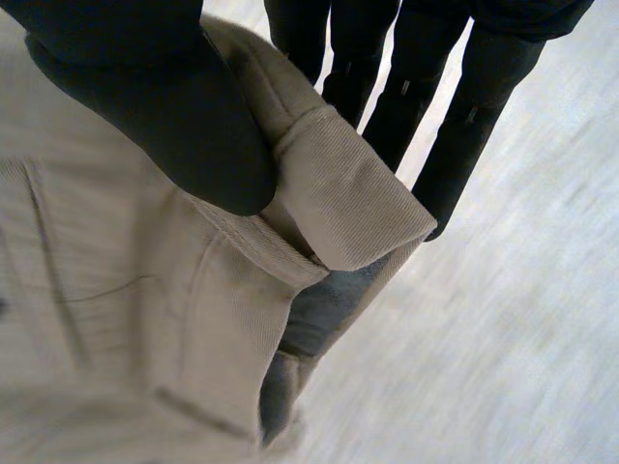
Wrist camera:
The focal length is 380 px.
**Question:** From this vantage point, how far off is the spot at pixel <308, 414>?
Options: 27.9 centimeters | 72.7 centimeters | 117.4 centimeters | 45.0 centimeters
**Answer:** 45.0 centimeters

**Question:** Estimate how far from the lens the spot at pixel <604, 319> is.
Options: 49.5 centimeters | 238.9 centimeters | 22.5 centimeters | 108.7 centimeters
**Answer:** 49.5 centimeters

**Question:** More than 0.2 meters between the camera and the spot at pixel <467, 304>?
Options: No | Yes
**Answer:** Yes

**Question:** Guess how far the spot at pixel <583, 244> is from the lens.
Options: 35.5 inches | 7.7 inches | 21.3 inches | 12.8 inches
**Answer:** 21.3 inches

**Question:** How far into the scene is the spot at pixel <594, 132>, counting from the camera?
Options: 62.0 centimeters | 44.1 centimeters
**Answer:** 62.0 centimeters

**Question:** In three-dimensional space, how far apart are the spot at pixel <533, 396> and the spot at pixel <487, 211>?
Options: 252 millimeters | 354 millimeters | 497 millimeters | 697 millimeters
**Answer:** 252 millimeters

